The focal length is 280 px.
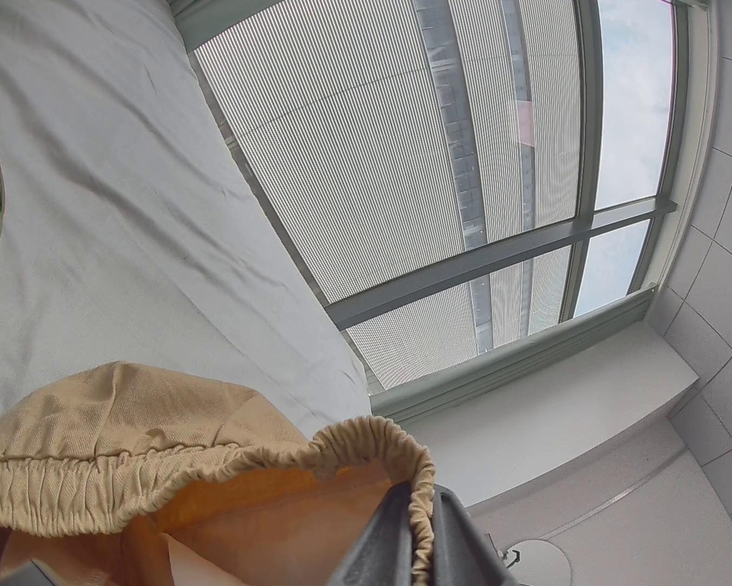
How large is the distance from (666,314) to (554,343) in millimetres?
1244

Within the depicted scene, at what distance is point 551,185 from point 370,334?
1363 millimetres

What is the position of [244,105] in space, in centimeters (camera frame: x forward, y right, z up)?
(95.9, -47.5, 71.7)

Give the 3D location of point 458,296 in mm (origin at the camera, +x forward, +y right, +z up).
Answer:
(1583, 539, -10)

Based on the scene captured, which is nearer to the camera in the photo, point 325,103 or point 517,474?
point 325,103

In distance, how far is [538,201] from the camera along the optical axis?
4.587 feet

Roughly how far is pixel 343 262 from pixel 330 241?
0.14 meters

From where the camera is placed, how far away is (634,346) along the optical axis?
1.76m

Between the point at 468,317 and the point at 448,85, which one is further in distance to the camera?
the point at 468,317

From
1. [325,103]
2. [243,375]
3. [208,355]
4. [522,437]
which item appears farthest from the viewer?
[522,437]

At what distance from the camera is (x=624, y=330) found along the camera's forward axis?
1.91 metres

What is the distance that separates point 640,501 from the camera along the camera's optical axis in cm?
127.3

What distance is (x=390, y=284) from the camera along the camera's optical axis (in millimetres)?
1561

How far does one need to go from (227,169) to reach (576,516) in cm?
326.1

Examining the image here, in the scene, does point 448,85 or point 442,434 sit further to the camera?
point 442,434

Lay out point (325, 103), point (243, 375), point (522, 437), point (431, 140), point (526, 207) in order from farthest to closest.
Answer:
1. point (522, 437)
2. point (526, 207)
3. point (431, 140)
4. point (325, 103)
5. point (243, 375)

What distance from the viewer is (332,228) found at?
1.34 m

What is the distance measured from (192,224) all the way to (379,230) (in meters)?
0.94

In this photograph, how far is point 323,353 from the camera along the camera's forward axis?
3.556ft

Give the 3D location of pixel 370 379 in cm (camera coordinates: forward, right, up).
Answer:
(185.4, 2.3, -58.6)

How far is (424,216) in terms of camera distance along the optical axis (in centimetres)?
137.8

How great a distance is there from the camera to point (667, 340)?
1617 millimetres

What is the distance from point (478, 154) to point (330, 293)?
102.9 cm
